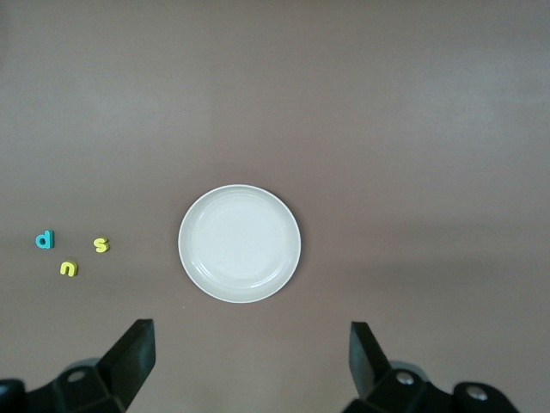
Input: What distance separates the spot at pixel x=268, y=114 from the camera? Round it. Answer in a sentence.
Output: Relative to the camera, the spot at pixel x=268, y=114 sits at a depth of 21 inches.
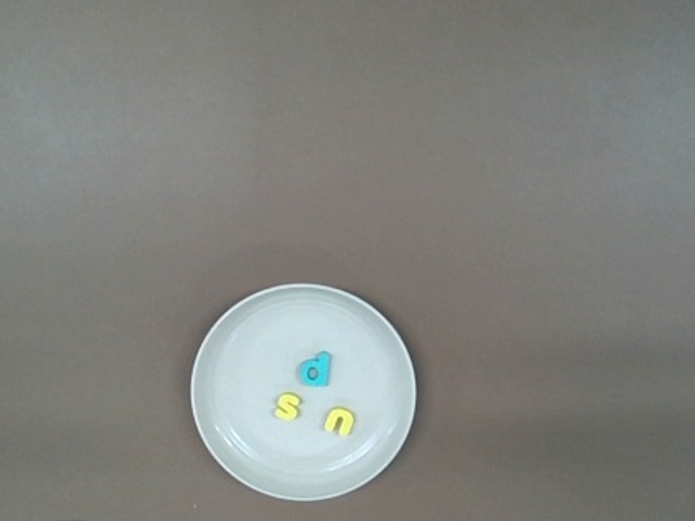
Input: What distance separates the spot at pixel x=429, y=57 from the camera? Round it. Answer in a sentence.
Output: Relative to the camera, the spot at pixel x=429, y=57 sits at a depth of 22 inches.
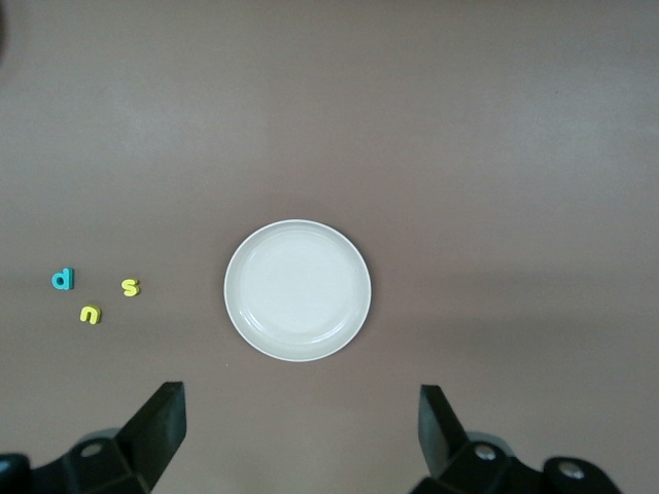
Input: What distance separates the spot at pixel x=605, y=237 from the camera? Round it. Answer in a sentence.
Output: Relative to the camera, the spot at pixel x=605, y=237 sits at a depth of 21 inches.
